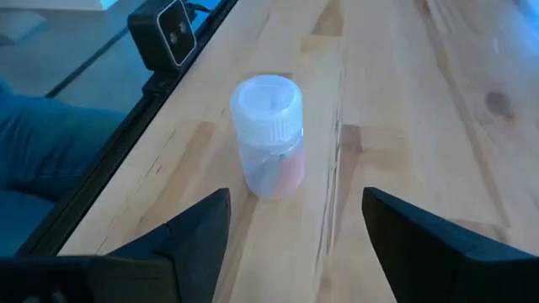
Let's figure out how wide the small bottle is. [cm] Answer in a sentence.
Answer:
I'd put it at 3.1 cm.
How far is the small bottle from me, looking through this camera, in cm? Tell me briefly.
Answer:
Approximately 11.9 cm.
